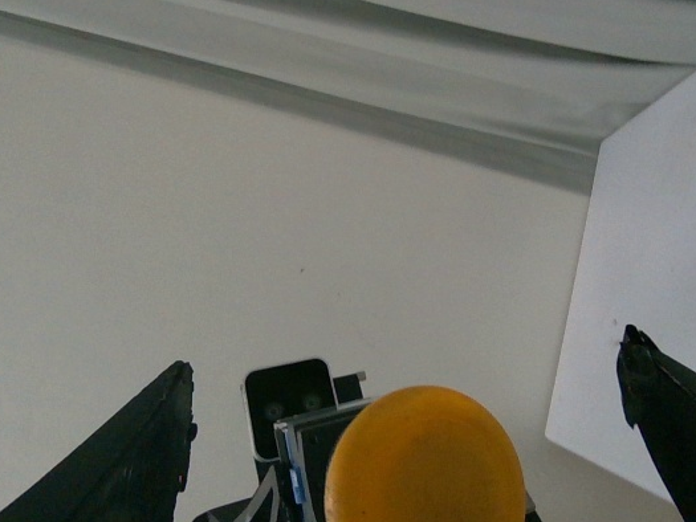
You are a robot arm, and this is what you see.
Which of the surface at x=487, y=17 or the surface at x=118, y=72 is the shorter distance from the camera? -> the surface at x=487, y=17
I want to know how far the surface at x=146, y=204 is from the camera. Write numbers in words. -> thirty-two inches
Give the depth of the surface at x=94, y=256 relative to the camera. Write numbers in words. -> thirty-one inches
In this picture, how far from the camera is the surface at x=223, y=245? Write numbers in words. -> thirty-two inches
Give me the depth of the surface at x=549, y=331. Write numbers in words. -> thirty-two inches
i need the depth for the surface at x=583, y=162
Write numbers in words. -> thirty-three inches
